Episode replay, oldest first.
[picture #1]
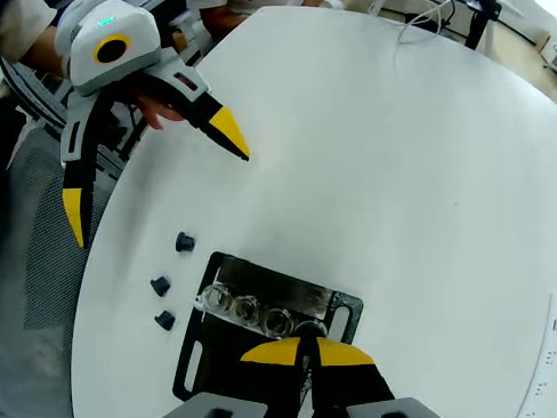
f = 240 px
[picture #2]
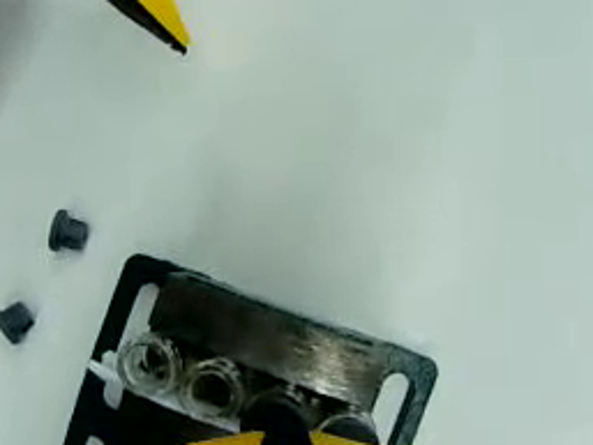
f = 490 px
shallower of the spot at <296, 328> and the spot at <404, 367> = the spot at <296, 328>
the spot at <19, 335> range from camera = 19 cm
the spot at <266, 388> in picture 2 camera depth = 15 cm
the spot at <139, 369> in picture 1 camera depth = 18 cm
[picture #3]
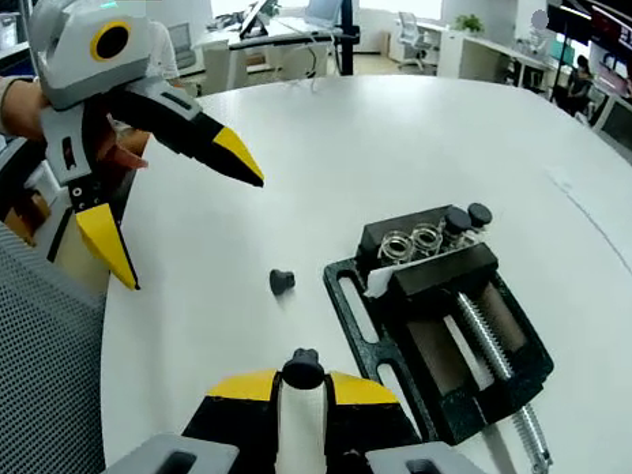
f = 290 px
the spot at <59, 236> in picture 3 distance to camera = 121 cm
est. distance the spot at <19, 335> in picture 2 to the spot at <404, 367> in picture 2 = 16 cm
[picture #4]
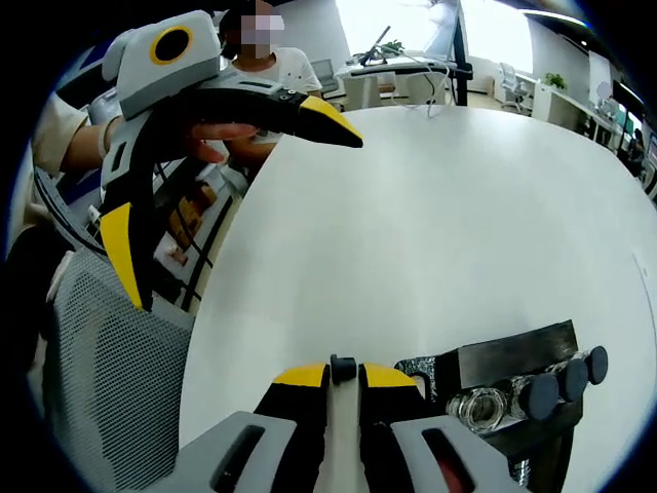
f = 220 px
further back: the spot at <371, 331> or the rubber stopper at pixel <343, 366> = the spot at <371, 331>
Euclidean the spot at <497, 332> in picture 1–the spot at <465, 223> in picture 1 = 12 cm
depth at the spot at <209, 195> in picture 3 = 28 cm
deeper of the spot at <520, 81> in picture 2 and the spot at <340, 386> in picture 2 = the spot at <520, 81> in picture 2
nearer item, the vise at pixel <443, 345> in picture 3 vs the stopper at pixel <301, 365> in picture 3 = the stopper
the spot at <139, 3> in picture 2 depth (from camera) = 17 cm
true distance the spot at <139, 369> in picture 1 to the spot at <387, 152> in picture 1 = 34 cm
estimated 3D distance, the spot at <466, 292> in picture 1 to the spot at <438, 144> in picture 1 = 16 cm
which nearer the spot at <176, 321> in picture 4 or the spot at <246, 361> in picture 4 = the spot at <246, 361> in picture 4
